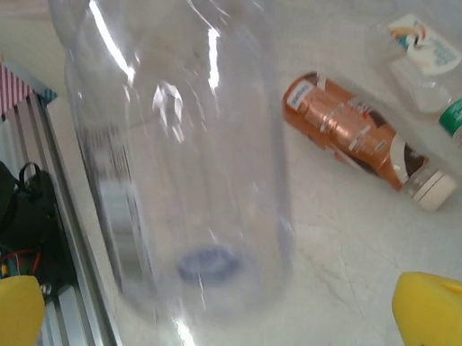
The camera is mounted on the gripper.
(1) If the hand keeps moving straight where it points, how far until the fingertips are level with the white label located at (436, 57)?
A) 0.43m B) 0.24m C) 0.14m D) 0.08m
Solution: B
(2) Please report the left/right offset of the white label located at (436, 57) from the gripper.
A) left: 0.19m B) right: 0.19m
Solution: B
(3) Quick one: in the hand's frame, is the white label located at (436, 57) up or down from the tool line, and how far (meters)? Roughly is fine.
Solution: Up: 0.02m
